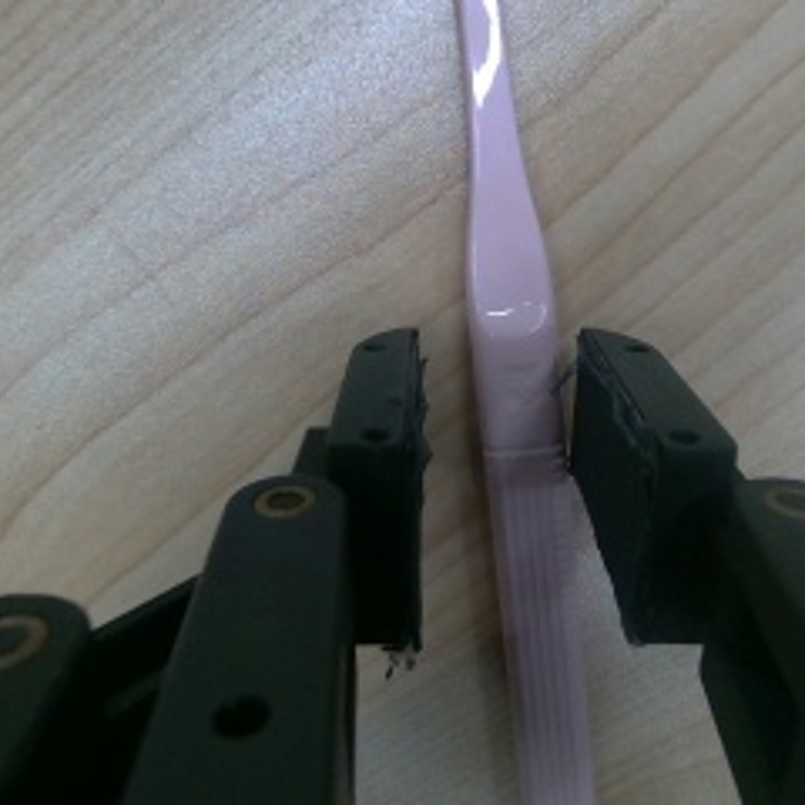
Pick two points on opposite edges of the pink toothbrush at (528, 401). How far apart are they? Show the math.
Actual size ~ 1.1 cm
Edge pixels: (478, 406), (562, 399)
Apparent size = sqrt((562 - 478)**2 + (406 - 399)**2) = 84 px
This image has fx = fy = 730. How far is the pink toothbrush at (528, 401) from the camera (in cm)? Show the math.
Distance = focal length * actual size / apparent size = 730 * 1.1 / 84 = 9.6 cm
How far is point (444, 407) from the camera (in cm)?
11.4
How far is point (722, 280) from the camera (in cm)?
11.1
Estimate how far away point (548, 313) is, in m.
0.107
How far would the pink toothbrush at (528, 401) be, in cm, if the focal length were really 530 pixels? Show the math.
Distance = focal length * actual size / apparent size = 530 * 1.1 / 84 = 6.9 cm
